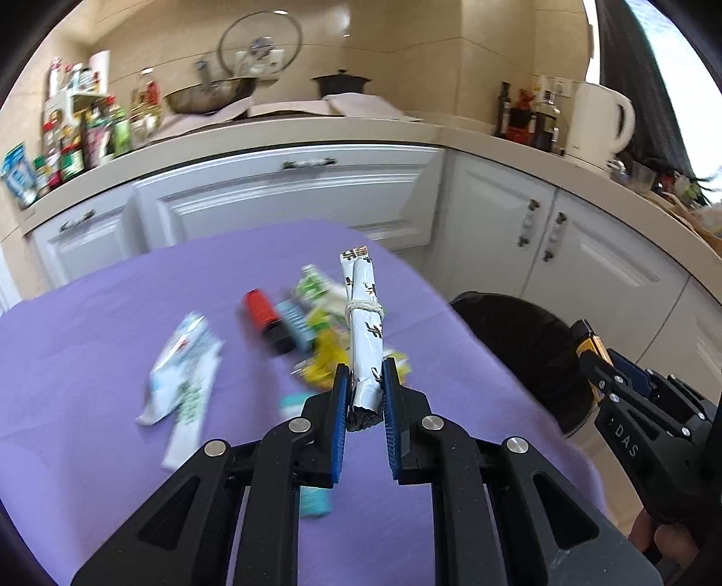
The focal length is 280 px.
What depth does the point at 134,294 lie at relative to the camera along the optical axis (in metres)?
0.26

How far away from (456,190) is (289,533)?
0.82 metres

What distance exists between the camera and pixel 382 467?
5.85 inches

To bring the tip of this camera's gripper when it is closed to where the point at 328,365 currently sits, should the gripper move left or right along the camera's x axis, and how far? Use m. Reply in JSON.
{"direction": "left", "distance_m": 0.026}

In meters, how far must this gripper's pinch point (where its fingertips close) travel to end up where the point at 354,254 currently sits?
0.08

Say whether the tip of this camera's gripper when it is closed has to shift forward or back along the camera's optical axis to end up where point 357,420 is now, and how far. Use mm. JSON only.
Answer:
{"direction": "back", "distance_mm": 30}

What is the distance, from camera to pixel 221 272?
12.10 inches

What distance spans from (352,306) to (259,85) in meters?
1.15

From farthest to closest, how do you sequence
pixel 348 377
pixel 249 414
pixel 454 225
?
1. pixel 454 225
2. pixel 249 414
3. pixel 348 377

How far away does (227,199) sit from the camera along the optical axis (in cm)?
51.1

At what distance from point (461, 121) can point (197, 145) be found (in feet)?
2.59

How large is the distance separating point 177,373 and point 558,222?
0.64m

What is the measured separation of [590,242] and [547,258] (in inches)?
4.38

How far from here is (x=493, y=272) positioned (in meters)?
0.68

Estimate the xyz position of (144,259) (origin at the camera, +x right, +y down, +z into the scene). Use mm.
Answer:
(-340, -67, 324)

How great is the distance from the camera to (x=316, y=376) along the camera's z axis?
7.49 inches

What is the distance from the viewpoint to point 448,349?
226 millimetres

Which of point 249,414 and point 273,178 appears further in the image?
point 273,178

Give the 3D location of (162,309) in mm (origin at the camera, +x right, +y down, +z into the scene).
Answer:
(-224, 8, 248)

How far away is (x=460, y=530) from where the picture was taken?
38mm

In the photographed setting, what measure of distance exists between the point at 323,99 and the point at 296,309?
0.66 m

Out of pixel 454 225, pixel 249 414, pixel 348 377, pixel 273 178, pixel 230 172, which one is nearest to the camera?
pixel 348 377

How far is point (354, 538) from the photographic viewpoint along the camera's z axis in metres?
0.11

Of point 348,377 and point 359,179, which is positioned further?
point 359,179

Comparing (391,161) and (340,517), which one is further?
(391,161)

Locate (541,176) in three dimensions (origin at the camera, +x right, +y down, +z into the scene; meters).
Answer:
(0.369, -0.265, 0.447)

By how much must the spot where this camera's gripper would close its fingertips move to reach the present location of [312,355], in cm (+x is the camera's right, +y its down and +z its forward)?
(-3.9, 0.5, 7.3)
